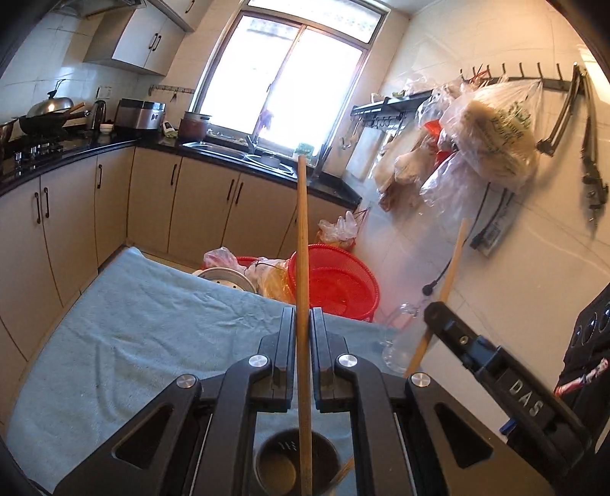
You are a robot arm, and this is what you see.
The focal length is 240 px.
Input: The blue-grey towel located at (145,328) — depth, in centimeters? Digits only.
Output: 28.4
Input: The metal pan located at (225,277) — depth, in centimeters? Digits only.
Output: 76.2
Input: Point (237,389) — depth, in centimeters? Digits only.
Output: 6.3
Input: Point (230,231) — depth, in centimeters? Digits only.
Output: 135.5
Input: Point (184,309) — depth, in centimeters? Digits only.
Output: 35.5
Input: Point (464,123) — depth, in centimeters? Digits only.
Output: 36.8
